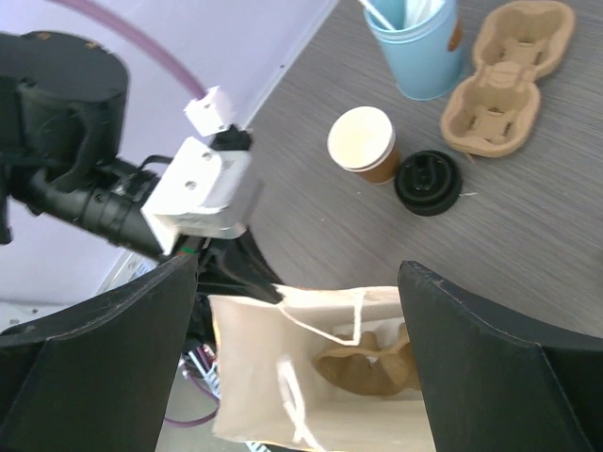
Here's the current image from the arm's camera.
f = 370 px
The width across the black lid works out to 9 cm.
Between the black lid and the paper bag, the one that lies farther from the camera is the black lid.
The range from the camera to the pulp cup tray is 51 cm.
